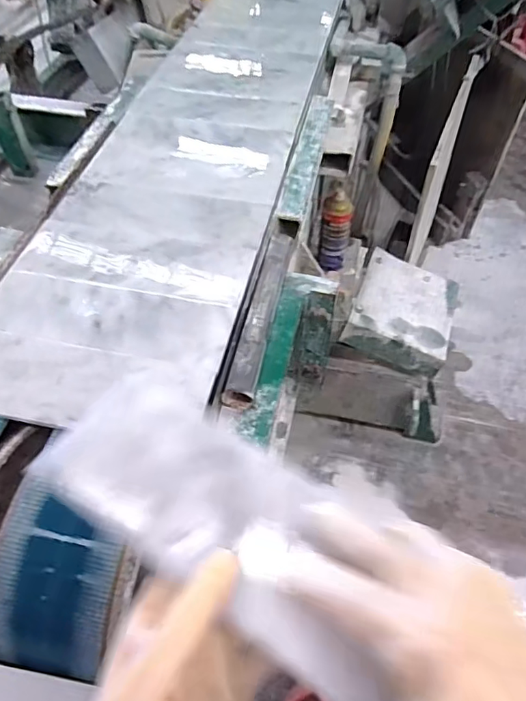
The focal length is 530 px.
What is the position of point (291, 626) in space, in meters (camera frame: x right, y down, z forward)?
(0.016, 0.157, 0.299)

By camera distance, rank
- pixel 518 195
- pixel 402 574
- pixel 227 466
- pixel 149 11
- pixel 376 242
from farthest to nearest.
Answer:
pixel 518 195 → pixel 376 242 → pixel 149 11 → pixel 227 466 → pixel 402 574

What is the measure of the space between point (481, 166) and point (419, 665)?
5.690 feet

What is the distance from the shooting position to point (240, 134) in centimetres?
89.3

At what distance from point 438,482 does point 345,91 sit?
923mm

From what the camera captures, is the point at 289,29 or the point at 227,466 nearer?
the point at 227,466

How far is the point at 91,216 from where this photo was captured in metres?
0.75

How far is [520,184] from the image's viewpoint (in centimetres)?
212.2

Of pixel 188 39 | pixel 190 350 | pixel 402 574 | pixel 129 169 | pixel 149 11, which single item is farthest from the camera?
pixel 149 11

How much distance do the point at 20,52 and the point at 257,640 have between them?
2.04 metres

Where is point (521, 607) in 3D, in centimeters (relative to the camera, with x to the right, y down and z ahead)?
(54.0, 53.7, 110.1)

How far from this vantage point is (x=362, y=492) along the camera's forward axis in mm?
1289

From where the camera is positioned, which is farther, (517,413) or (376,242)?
(376,242)

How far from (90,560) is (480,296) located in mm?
1546

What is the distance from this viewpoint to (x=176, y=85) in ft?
3.29

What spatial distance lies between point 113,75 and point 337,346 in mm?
806

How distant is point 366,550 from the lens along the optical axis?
1.030ft

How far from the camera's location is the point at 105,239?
722mm

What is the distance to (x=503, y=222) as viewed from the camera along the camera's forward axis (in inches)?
75.25

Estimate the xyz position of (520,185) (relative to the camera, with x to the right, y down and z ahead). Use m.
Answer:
(1.032, -0.662, 2.114)

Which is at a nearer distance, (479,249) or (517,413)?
(517,413)

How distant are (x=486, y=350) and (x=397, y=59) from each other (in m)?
0.86

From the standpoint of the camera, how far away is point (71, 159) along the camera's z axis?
84.8 cm
